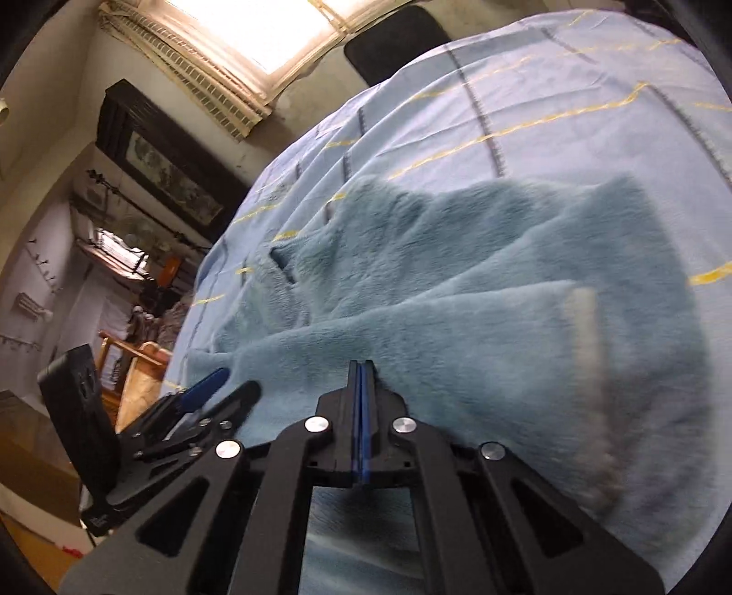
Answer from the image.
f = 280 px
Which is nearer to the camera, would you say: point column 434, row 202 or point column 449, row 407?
point column 449, row 407
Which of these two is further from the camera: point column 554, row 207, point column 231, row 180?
point column 231, row 180
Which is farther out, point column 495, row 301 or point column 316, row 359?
point column 316, row 359
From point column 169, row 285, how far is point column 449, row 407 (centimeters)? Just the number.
315.6
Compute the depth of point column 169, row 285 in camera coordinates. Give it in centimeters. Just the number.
246.3
